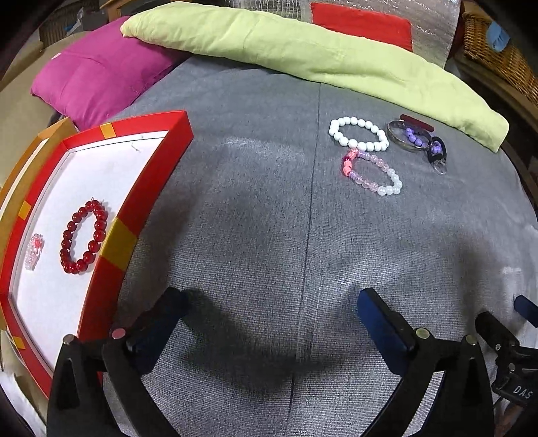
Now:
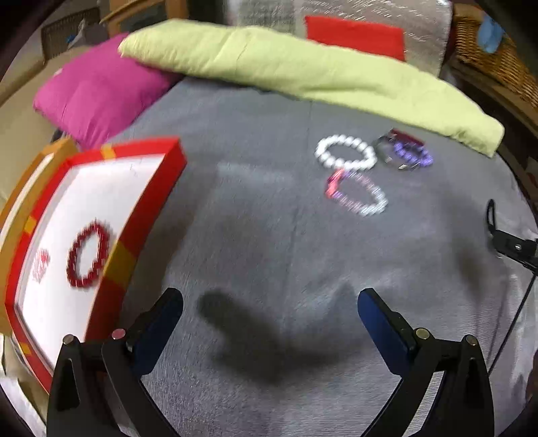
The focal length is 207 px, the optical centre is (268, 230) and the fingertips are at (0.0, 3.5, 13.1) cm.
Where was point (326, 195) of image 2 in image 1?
[342, 174]
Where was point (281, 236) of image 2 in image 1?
[296, 214]
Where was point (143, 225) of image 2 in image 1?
[145, 203]
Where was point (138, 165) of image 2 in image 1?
[140, 142]
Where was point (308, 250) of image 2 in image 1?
[326, 230]
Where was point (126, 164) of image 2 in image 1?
[127, 142]
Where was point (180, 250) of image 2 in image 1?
[187, 229]
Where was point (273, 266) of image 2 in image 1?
[290, 245]
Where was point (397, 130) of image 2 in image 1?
[407, 117]
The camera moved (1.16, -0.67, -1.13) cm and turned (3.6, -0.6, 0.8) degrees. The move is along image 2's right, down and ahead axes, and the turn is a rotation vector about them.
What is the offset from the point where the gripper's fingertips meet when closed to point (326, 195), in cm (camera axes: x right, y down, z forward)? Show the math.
Same point in image 1: (342, 174)
Lens distortion: too large to triangulate
Depth ≈ 17.2 cm
Right of the camera ≈ 5.0 cm
Down from the camera ≈ -3.0 cm
Offset = (right, down, depth) − fingertips = (5.0, -3.0, 17.2) − (0.0, 3.5, 13.1) = (5.0, -6.5, 4.1) cm
Between the fingers? no
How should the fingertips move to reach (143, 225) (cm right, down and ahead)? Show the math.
Same point in image 1: (145, 203)
Lens distortion: too large to triangulate
Depth ≈ 13.9 cm
Right of the camera ≈ -9.7 cm
Down from the camera ≈ -0.4 cm
Offset = (right, down, depth) − fingertips = (-9.7, -0.4, 13.9) − (0.0, 3.5, 13.1) = (-9.7, -3.9, 0.8) cm
Between the fingers? no
